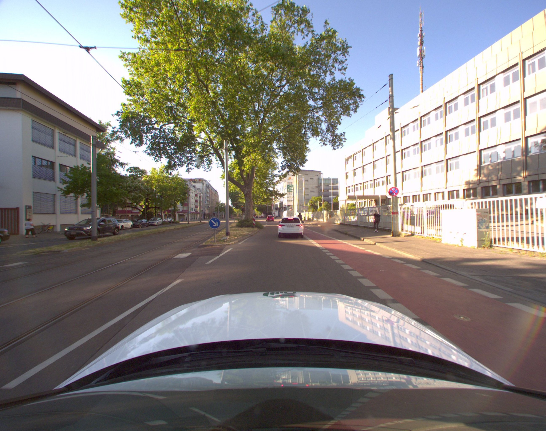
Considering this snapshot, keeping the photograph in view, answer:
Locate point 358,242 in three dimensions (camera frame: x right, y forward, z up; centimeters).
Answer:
(460, 1147, -156)

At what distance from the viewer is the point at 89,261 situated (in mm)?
7308

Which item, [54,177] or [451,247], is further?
[54,177]

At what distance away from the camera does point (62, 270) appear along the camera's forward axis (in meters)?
6.08

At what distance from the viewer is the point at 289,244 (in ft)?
34.8

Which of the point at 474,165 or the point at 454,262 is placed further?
the point at 474,165

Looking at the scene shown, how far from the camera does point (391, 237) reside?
12.2 meters

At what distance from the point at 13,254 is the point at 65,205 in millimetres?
22005

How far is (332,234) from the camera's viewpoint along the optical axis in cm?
1610

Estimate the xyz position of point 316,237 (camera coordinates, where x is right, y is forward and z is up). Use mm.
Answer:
(2710, 13935, -1565)

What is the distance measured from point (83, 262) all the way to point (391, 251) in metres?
11.6

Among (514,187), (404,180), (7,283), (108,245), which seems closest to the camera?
(7,283)

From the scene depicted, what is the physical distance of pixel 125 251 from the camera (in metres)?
9.44

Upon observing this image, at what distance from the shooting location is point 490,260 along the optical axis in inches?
241

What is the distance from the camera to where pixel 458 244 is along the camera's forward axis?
8.71 m

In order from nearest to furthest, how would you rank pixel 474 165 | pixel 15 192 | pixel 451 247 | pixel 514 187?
pixel 451 247
pixel 15 192
pixel 514 187
pixel 474 165

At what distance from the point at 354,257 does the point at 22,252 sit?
1431 cm

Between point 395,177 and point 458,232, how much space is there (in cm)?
4217

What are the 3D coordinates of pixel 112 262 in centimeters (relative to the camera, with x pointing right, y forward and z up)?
(-568, 706, -165)

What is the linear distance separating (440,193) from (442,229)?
1329 inches

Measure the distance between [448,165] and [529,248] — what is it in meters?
35.0

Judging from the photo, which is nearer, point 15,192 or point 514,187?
point 15,192

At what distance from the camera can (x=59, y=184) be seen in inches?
960
